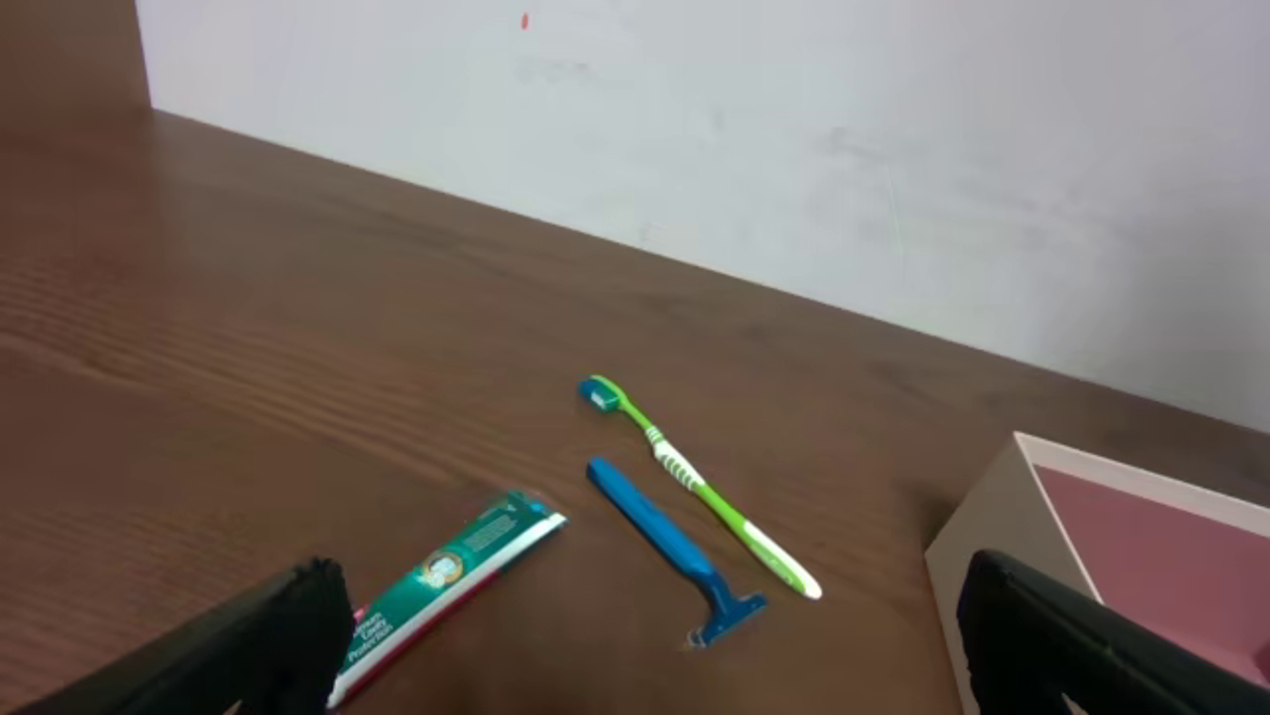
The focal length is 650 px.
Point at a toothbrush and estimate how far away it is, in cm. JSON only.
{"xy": [602, 394], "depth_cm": 39.8}
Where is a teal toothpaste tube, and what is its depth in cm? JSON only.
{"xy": [518, 523], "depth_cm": 29.6}
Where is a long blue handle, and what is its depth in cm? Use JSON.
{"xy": [681, 553], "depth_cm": 30.0}
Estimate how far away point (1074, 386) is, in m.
0.605
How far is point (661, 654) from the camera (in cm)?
27.2
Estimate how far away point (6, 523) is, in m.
0.250
